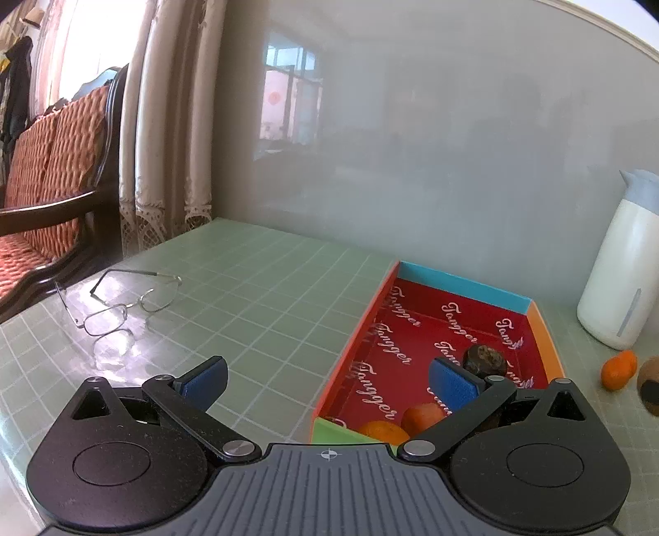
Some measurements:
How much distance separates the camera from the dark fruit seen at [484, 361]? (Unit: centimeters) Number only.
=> 24.5
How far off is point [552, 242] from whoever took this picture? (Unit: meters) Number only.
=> 0.420
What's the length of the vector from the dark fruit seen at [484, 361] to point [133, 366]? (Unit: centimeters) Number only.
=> 30.7
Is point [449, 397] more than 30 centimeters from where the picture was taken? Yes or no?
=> No
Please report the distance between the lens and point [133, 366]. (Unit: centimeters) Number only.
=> 21.9
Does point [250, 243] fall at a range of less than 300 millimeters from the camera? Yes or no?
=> No
